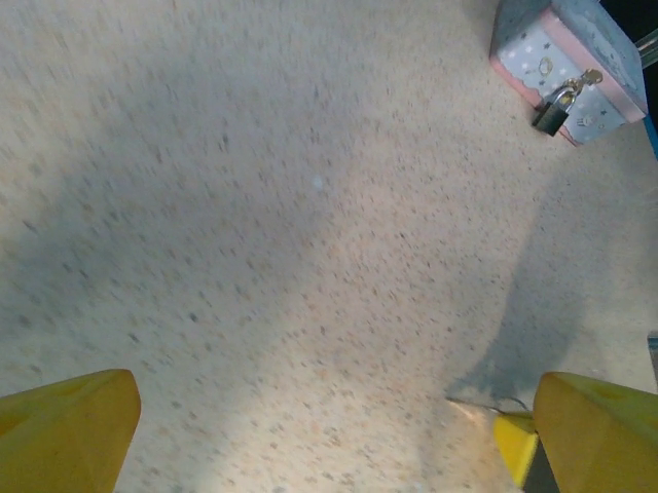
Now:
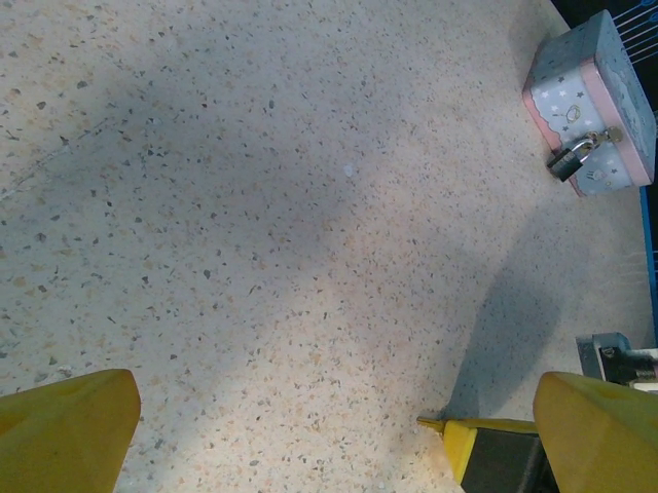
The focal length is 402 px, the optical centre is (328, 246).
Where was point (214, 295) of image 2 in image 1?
[204, 336]
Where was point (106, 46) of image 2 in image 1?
[52, 128]
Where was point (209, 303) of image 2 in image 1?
[201, 345]
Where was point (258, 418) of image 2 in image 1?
[273, 445]
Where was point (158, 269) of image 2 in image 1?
[144, 324]
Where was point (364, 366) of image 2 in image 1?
[374, 370]
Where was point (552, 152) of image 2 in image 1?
[535, 109]
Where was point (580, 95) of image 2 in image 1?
[547, 46]
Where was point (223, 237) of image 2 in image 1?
[203, 279]
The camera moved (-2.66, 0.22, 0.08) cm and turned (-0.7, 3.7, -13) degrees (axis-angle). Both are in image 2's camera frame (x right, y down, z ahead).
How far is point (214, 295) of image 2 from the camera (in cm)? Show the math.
Same point in image 1: (204, 336)
Lens distortion: small
Without the rotation = (204, 336) rotated by (0.7, -3.7, 13) degrees = (158, 299)
Parallax in x = 158 - 214 = -56 px
Pixels from centre = 158 - 328 = -170 px
Depth = (focal length * move right - pixels from centre * move ahead) / parallax = (402 * (-2.66) - (-170) * 0.08) / (-56) = (-1069.32 - (-13.6)) / (-56) = -1055.72 / (-56) = 18.9 cm
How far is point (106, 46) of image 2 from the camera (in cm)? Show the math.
Same point in image 1: (52, 128)
Lens distortion: small
Without the rotation = (52, 128) rotated by (0.7, -3.7, 13) degrees = (47, 52)
Parallax in x = 47 - 106 = -59 px
Pixels from centre = 47 - 328 = -281 px
Depth = (focal length * move right - pixels from centre * move ahead) / parallax = (402 * (-2.66) - (-281) * 0.08) / (-59) = (-1069.32 - (-22.48)) / (-59) = -1046.84 / (-59) = 17.7 cm
